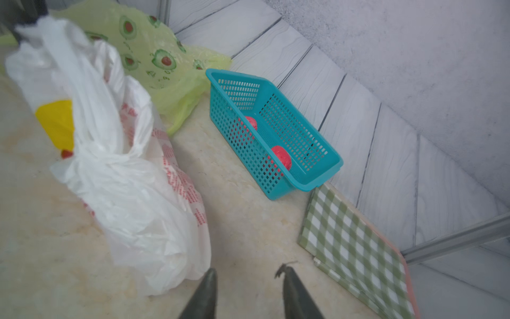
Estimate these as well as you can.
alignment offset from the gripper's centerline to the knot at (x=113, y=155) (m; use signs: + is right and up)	[-0.101, 0.038]
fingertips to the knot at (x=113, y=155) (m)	0.122
